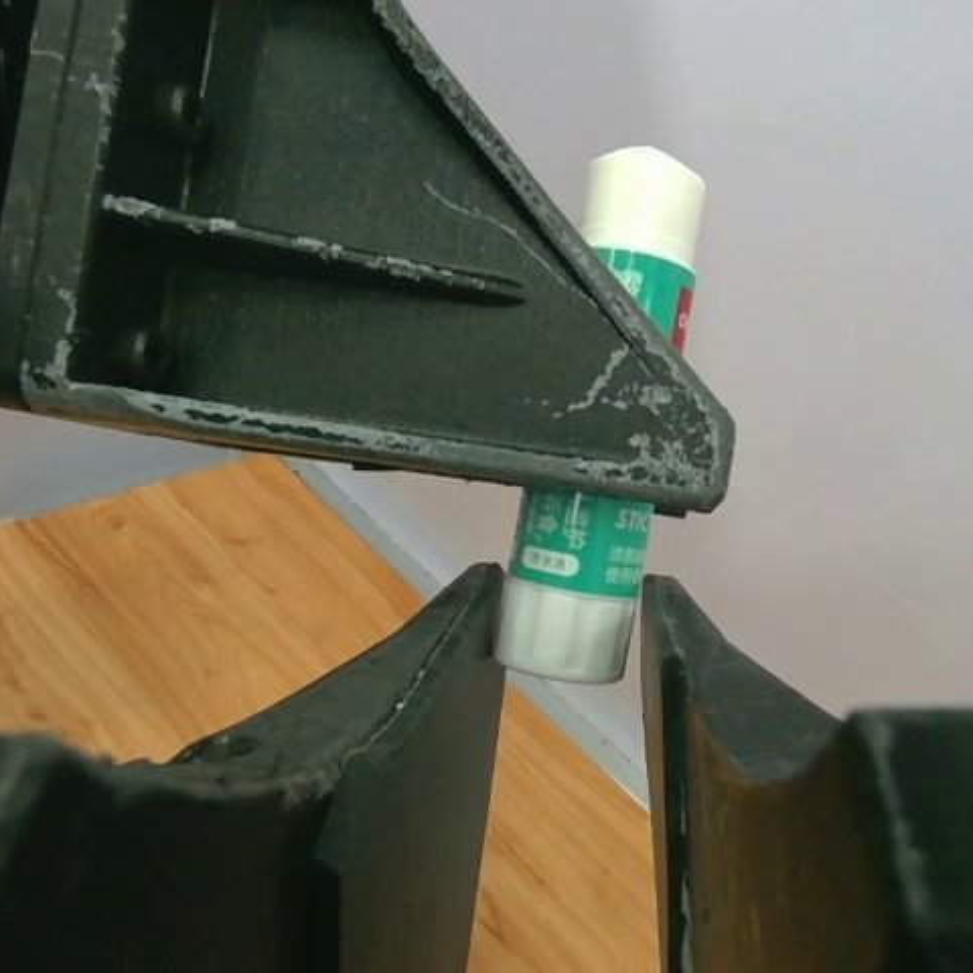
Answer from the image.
**my fingertips and the glue stick, less than 2.4 inches apart?
A: No
B: Yes**
B

